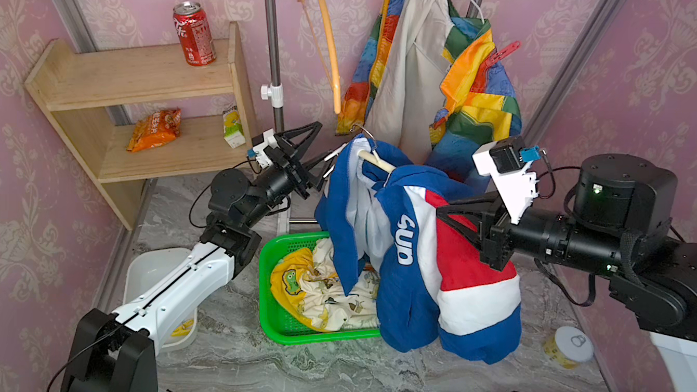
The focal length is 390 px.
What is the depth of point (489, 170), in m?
0.432
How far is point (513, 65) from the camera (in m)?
0.995
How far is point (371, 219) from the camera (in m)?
0.798
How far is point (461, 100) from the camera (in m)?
0.726
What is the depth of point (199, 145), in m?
0.993
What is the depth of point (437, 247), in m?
0.555
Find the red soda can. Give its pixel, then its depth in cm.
(196, 39), 76.8 cm
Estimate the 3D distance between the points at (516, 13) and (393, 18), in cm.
31.2
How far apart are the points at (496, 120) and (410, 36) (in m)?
0.253
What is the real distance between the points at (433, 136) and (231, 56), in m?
0.456
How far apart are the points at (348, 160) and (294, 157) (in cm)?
9.8
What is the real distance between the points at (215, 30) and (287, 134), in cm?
45.3
